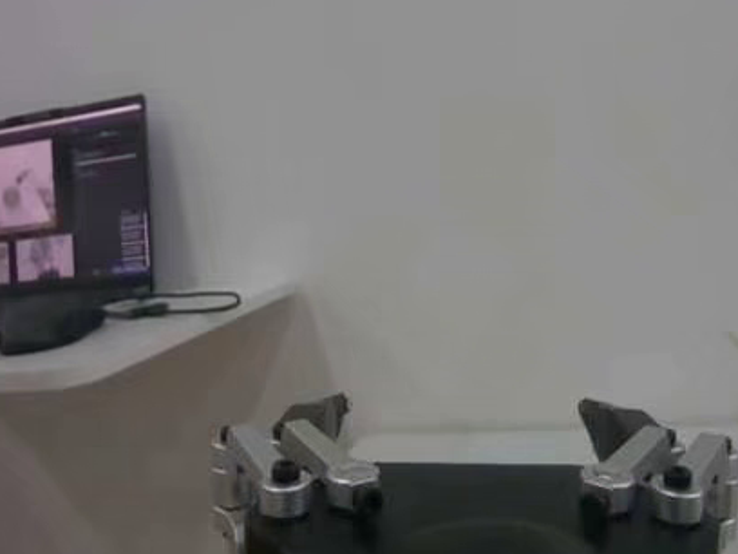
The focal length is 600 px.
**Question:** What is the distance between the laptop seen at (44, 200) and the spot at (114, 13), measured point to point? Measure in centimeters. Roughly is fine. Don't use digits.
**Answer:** twenty-six centimetres

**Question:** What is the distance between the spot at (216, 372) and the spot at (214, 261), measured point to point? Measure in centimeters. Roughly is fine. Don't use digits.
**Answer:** fourteen centimetres

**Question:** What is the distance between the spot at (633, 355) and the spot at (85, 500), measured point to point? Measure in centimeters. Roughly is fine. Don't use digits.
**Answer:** seventy-seven centimetres

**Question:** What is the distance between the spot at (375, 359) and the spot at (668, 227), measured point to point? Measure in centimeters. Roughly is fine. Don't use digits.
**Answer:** thirty-seven centimetres

